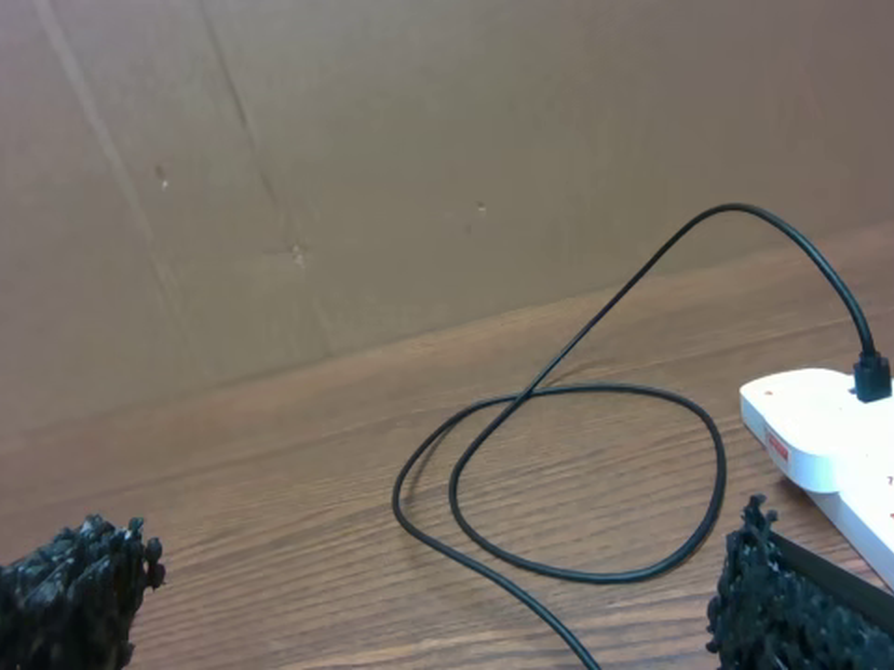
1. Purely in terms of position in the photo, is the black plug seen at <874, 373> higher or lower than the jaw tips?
higher
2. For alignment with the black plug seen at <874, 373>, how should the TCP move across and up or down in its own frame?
right 22.7 centimetres, then down 7.8 centimetres
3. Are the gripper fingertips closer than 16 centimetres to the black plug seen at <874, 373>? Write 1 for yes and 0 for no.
0
